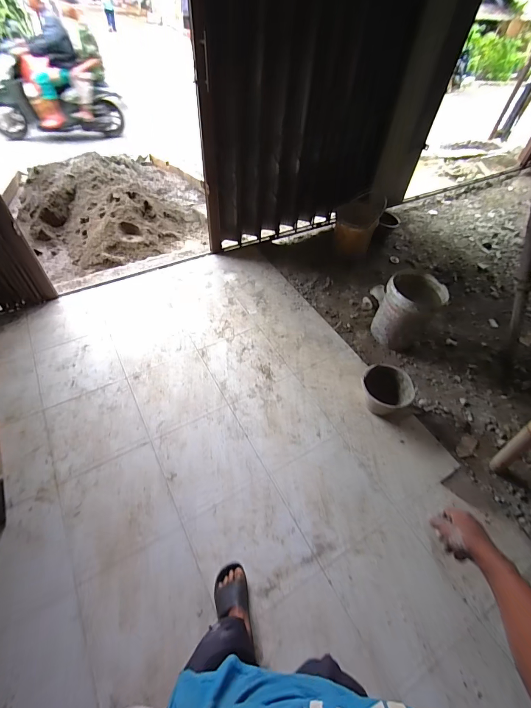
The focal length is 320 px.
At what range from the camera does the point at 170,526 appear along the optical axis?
122.9 cm

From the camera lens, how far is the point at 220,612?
106.0cm

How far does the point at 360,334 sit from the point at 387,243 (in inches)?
39.06

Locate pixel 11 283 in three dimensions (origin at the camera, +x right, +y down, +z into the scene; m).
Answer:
(-1.412, -0.387, 1.761)

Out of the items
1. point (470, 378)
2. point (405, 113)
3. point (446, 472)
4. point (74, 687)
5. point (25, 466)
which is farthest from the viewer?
point (405, 113)

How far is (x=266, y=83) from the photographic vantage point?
181.7 centimetres

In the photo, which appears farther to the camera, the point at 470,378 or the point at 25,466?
the point at 470,378

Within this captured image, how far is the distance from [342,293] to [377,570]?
1538mm

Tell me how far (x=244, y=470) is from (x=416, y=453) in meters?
0.826

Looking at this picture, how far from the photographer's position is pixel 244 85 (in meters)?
1.630

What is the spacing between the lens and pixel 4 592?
106.0cm

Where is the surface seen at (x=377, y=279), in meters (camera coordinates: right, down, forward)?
(0.790, -0.524, 2.245)

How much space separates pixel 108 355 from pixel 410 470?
161.8 centimetres

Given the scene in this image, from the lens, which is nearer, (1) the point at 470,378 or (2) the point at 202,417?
(2) the point at 202,417

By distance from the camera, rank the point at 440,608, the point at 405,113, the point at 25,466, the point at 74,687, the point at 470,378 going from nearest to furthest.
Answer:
the point at 74,687 < the point at 440,608 < the point at 25,466 < the point at 470,378 < the point at 405,113

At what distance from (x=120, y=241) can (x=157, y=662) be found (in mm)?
2425

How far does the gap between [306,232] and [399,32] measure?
116.3cm

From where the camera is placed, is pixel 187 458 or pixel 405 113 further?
pixel 405 113

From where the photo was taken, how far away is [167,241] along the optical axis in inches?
100.90

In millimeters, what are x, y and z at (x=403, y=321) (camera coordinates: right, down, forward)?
(725, -165, 1666)

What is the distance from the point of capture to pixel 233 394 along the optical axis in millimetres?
1610

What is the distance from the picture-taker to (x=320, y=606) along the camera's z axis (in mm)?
1113

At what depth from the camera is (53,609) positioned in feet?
3.423
